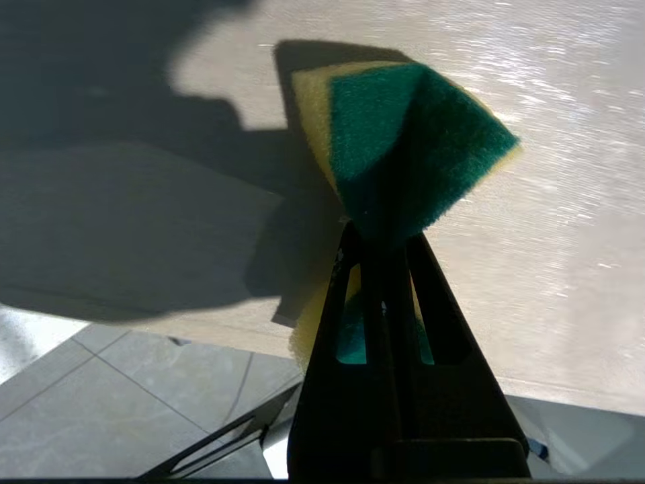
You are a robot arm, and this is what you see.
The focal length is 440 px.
Question: what is distance of the spot at (82, 448) to the camera
Answer: From the viewpoint of this photo, the spot at (82, 448) is 4.6 ft away.

Question: what is distance of the spot at (12, 349) to the camera
Answer: From the viewpoint of this photo, the spot at (12, 349) is 0.9 ft away.

Question: what is distance of the spot at (7, 433) to the camera
Answer: From the viewpoint of this photo, the spot at (7, 433) is 4.1 ft away.

Question: what is distance of the spot at (39, 448) to the camera
Answer: From the viewpoint of this photo, the spot at (39, 448) is 4.3 ft away.

Question: what is distance of the spot at (144, 413) to the camera
Answer: From the viewpoint of this photo, the spot at (144, 413) is 4.7 ft away.

Question: what is distance of the spot at (38, 436) to the camera
Answer: From the viewpoint of this photo, the spot at (38, 436) is 4.3 ft away.

